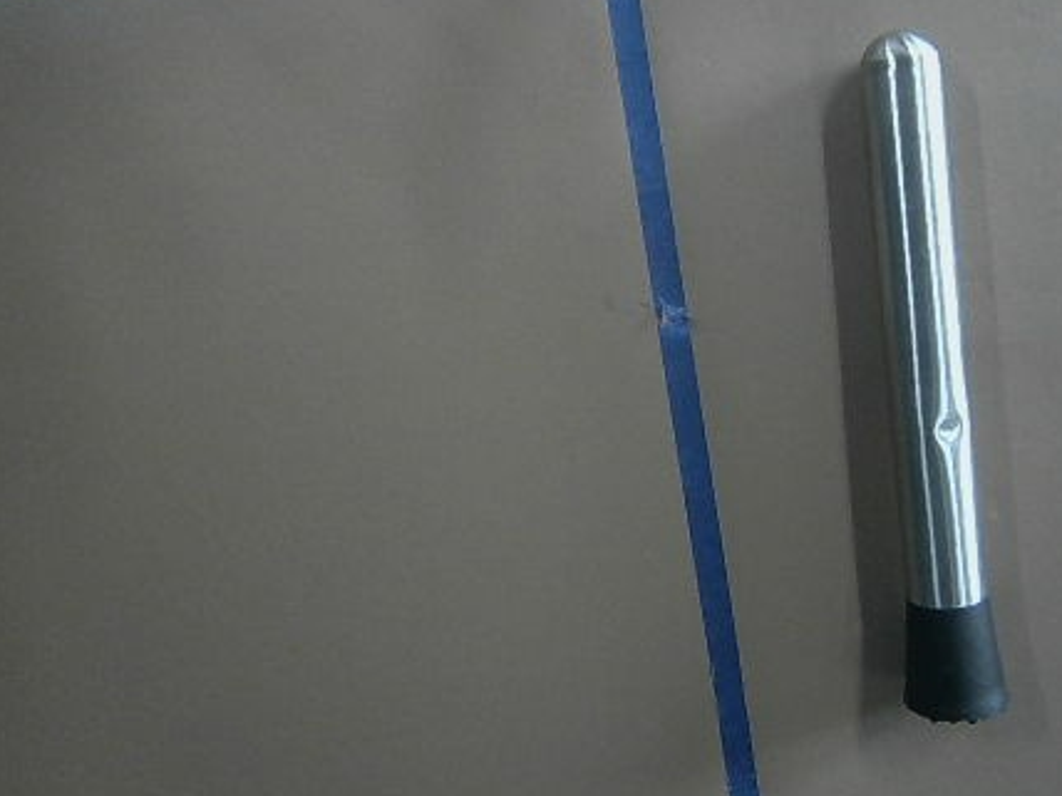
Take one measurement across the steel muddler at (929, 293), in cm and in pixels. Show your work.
Actual span ≈ 20.6 cm
Opposite edges: (913, 35), (956, 723)
Span in the image = √((956 − 913)² + (723 − 35)²) = 689 px
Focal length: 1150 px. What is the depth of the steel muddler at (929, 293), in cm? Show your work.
Distance = focal length × actual span / span in the image = 1150 × 20.6 / 689 = 34.4 cm
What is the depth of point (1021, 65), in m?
0.351
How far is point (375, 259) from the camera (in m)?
0.359
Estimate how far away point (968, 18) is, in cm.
34.9
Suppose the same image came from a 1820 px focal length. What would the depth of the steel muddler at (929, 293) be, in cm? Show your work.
Distance = focal length × actual span / span in the image = 1820 × 20.6 / 689 = 54.4 cm
